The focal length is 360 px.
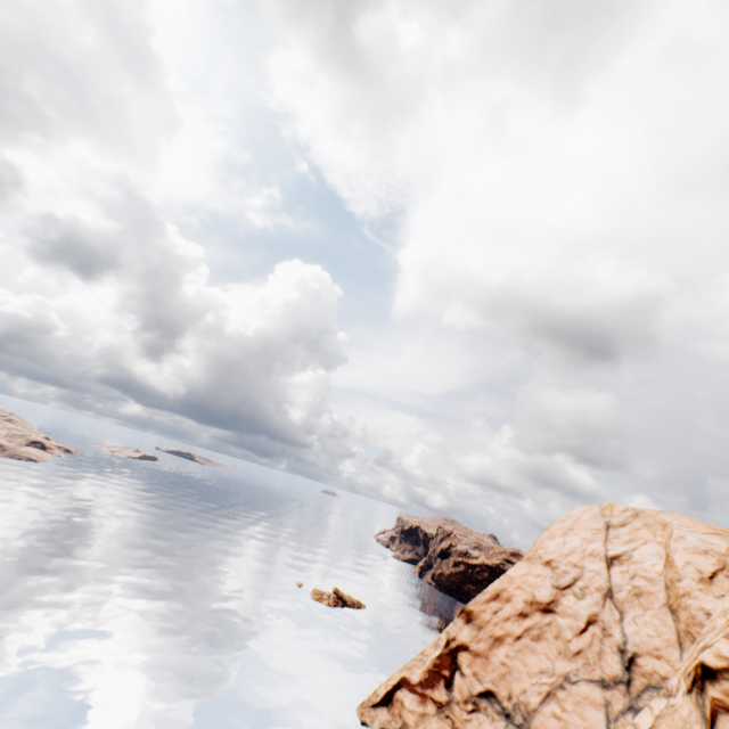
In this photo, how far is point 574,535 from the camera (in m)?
43.0

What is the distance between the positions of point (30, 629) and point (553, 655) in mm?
51024

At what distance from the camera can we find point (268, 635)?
4800 centimetres

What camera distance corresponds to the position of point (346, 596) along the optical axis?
223 ft

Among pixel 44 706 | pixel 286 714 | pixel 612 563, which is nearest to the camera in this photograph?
pixel 44 706

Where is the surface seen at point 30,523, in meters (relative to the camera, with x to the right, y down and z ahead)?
(-56.84, 27.01, 61.97)

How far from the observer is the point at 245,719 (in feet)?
106

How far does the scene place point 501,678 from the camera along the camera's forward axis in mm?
37375

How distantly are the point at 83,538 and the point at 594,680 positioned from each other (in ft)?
244

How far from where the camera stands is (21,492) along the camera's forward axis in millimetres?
76938

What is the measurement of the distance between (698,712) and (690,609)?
16198 mm

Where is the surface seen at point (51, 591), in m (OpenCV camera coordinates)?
(-37.23, 27.06, 43.41)

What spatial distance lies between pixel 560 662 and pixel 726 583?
641 inches

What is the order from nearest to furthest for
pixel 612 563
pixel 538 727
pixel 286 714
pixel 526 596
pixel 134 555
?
pixel 538 727, pixel 286 714, pixel 612 563, pixel 526 596, pixel 134 555

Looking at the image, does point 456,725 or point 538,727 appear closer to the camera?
point 538,727

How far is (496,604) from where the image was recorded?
43.1 metres

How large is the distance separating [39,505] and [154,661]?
5666 cm

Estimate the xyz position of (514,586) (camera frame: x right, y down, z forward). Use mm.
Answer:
(17812, 26345, 43344)

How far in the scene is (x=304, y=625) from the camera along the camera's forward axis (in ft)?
176

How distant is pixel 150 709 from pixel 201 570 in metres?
35.3

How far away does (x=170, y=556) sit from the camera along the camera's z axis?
215 feet

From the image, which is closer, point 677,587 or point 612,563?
point 677,587

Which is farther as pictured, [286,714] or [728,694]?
[286,714]
